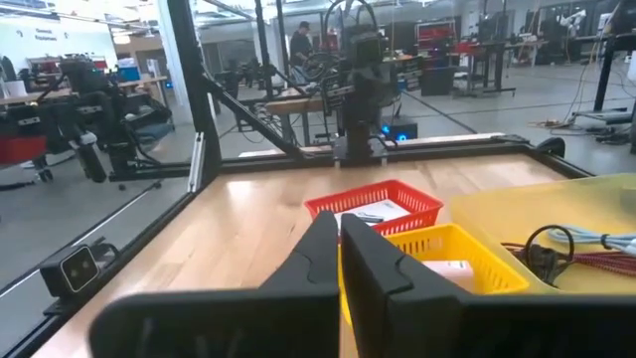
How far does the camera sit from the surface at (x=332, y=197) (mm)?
473
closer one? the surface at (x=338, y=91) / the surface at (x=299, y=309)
surface at (x=299, y=309)
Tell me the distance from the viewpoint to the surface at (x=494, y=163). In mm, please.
683
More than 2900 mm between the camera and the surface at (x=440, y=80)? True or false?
true
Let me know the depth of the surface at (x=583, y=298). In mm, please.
38
